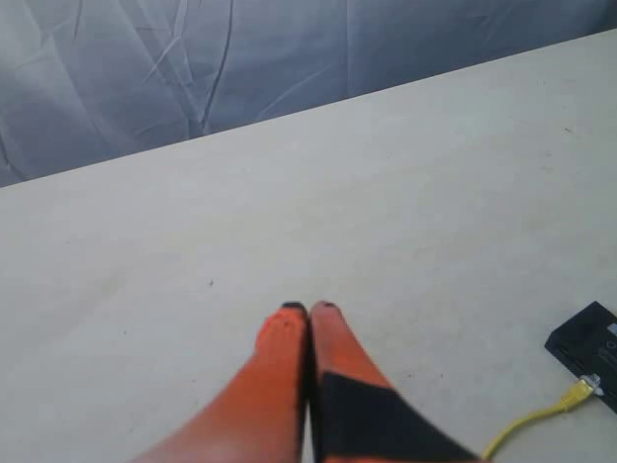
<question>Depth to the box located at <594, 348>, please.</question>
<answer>367 millimetres</answer>
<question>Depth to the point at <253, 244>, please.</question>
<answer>498 millimetres</answer>
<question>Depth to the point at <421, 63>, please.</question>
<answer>850 millimetres</answer>
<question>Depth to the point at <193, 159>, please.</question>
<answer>596 millimetres</answer>
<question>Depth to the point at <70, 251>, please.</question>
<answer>504 millimetres</answer>
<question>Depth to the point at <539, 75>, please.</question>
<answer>687 millimetres</answer>
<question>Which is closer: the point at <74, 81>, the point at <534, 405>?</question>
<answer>the point at <534, 405></answer>
